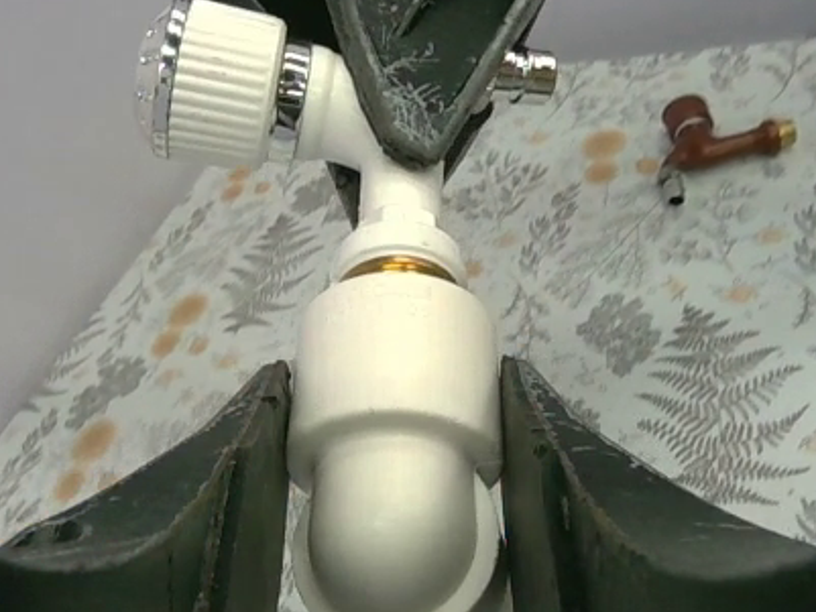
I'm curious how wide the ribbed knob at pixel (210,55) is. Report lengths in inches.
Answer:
1.2
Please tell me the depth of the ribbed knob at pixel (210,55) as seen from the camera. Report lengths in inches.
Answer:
6.7
